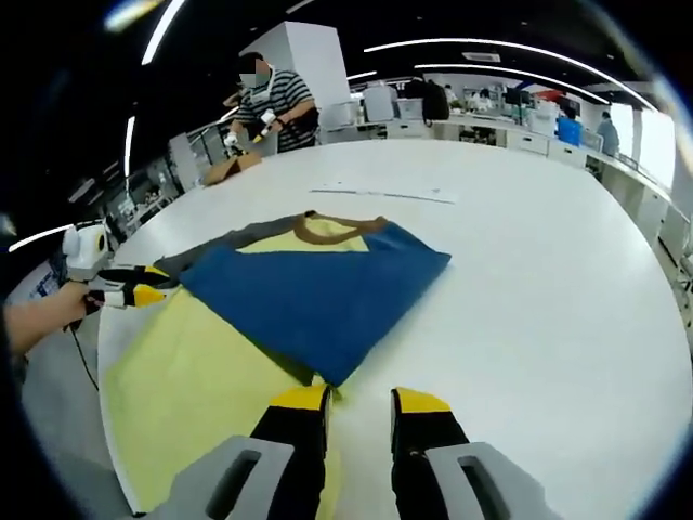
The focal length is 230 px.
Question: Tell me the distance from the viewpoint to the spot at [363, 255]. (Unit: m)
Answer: That's 0.232 m.

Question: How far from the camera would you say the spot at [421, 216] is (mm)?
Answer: Estimated at 289 mm.

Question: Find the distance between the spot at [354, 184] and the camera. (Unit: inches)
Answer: Roughly 16.8 in from the viewpoint.

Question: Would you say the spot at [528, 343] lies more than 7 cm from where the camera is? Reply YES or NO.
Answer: YES.

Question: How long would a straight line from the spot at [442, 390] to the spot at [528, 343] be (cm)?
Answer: Just about 7.5 cm.

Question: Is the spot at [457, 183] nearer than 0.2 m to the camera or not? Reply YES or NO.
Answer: NO.

